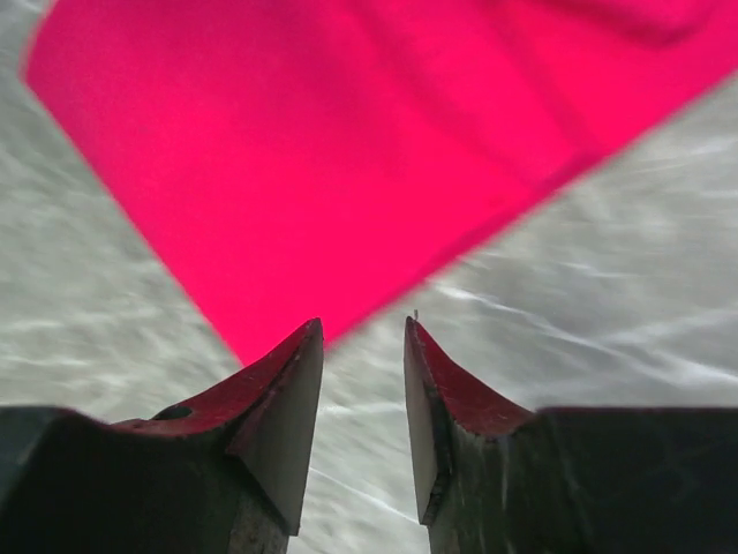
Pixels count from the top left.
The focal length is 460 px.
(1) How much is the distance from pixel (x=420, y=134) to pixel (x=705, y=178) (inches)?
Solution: 5.0
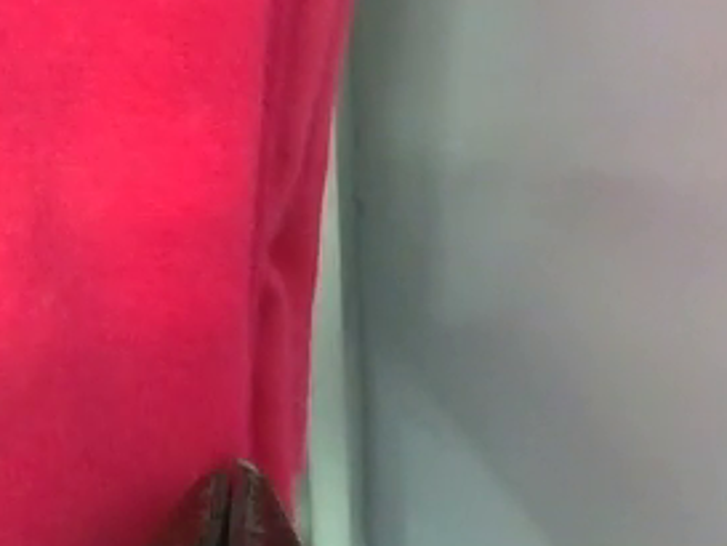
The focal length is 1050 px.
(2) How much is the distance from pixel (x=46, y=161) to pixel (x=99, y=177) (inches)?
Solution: 0.3
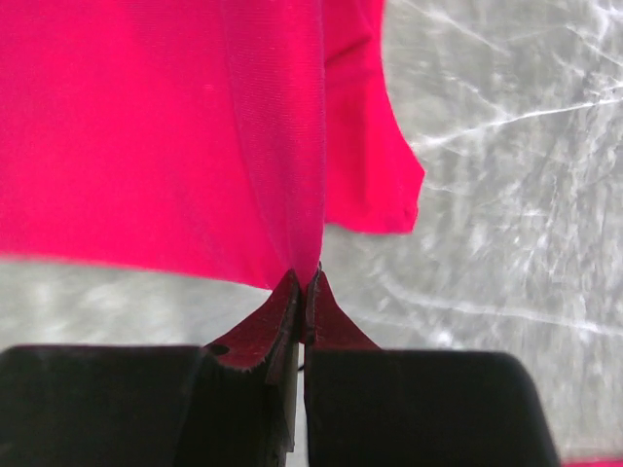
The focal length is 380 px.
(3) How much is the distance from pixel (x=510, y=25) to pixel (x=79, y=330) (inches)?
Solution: 12.4
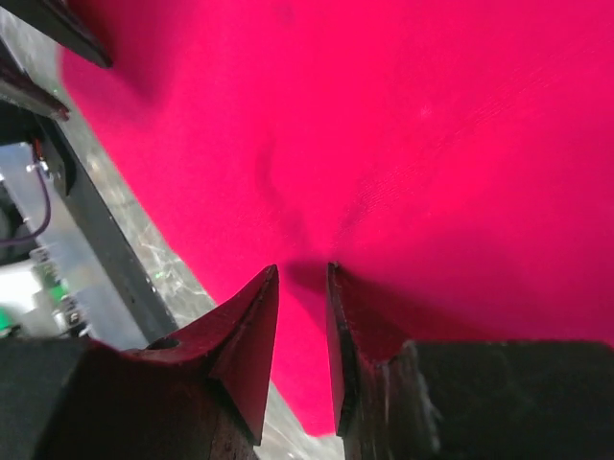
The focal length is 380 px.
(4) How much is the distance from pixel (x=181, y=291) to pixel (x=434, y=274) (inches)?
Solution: 9.8
